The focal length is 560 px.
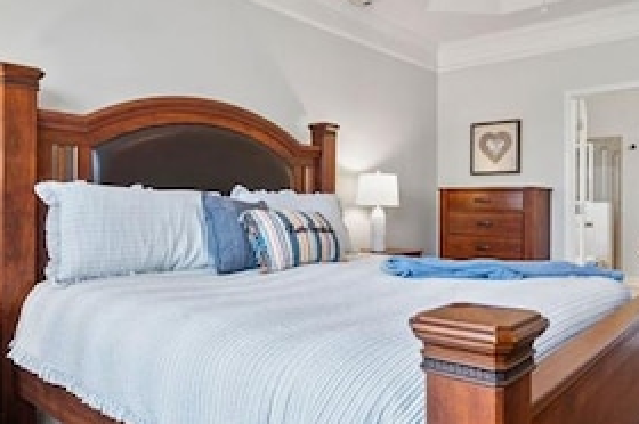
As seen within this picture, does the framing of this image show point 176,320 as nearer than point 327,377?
No

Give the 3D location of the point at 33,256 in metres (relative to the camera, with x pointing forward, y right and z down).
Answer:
(2.64, -1.25, 0.20)

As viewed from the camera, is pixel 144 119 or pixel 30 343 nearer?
pixel 30 343

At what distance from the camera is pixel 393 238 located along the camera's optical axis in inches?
195

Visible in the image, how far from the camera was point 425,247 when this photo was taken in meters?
5.33

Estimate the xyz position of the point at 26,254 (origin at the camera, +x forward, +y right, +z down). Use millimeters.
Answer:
(2619, -1268, 184)

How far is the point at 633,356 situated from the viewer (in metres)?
1.82

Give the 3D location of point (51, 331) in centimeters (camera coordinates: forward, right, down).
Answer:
(224, -99, 45)

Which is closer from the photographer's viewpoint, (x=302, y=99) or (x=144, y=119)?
(x=144, y=119)

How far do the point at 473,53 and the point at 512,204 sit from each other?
5.15 ft

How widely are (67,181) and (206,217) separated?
0.71 m

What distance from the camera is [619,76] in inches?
164

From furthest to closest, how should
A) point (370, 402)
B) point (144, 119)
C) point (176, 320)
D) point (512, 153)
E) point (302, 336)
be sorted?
point (512, 153) → point (144, 119) → point (176, 320) → point (302, 336) → point (370, 402)

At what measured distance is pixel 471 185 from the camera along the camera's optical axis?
17.0 ft

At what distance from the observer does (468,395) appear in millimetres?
900

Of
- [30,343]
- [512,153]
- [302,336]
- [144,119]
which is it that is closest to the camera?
[302,336]

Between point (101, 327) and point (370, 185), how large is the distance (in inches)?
103

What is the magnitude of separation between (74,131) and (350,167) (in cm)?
219

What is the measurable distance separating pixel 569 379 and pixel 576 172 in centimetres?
380

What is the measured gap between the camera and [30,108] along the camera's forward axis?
2.64m

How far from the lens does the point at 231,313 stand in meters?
1.68

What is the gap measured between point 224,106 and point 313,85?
944mm

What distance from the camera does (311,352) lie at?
1271 mm
